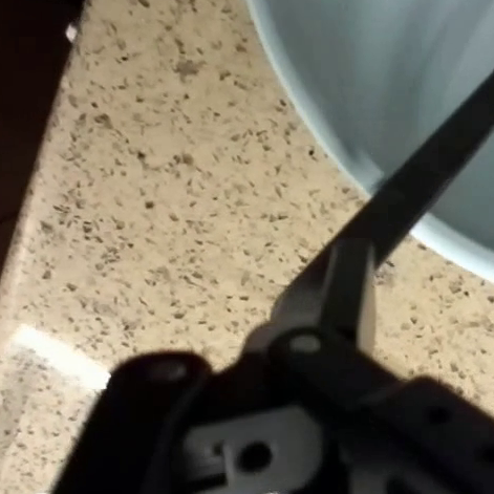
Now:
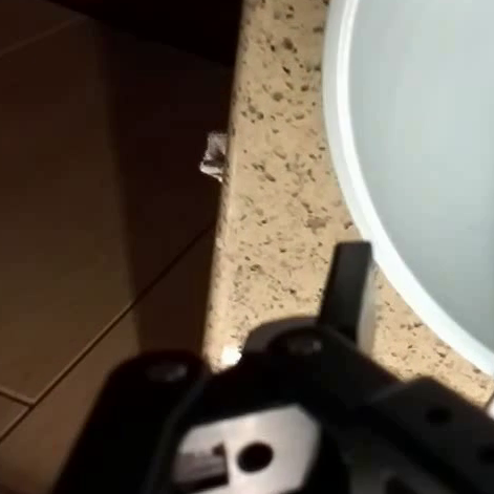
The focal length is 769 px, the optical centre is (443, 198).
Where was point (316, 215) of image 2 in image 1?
[188, 57]
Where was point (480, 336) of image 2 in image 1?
[356, 141]
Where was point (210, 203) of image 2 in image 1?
hidden
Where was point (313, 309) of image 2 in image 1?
[161, 182]
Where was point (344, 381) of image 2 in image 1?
on the gripper
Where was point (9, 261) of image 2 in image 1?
out of view
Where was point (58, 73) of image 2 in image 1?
out of view
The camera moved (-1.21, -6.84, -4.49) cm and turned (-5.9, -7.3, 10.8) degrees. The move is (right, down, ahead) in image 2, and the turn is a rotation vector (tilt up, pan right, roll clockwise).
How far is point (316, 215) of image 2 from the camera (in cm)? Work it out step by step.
Match in image 1: (188, 57)
Lens distortion: small
Without the rotation = (188, 57) rotated by (5.9, 7.3, -10.8) degrees = (260, 21)
Parallax in y = 21 − 215 = -194 px
Pixels from centre = 21 − 198 = -177 px
Depth = (focal length × move down − pixels from centre × move ahead) / parallax = (769 × (-6.84) − (-177) × (-4.49)) / (-194) = (-5259.96 − 794.73) / (-194) = -6054.69 / (-194) = 31.2 cm
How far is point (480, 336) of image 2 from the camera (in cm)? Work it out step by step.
Match in image 1: (356, 141)
Lens distortion: small
Without the rotation = (356, 141) rotated by (5.9, 7.3, -10.8) degrees = (437, 70)
Parallax in y = 70 − 336 = -266 px
Pixels from centre = 70 − 198 = -128 px
Depth = (focal length × move down − pixels from centre × move ahead) / parallax = (769 × (-6.84) − (-128) × (-4.49)) / (-266) = (-5259.96 − 574.72) / (-266) = -5834.68 / (-266) = 21.9 cm
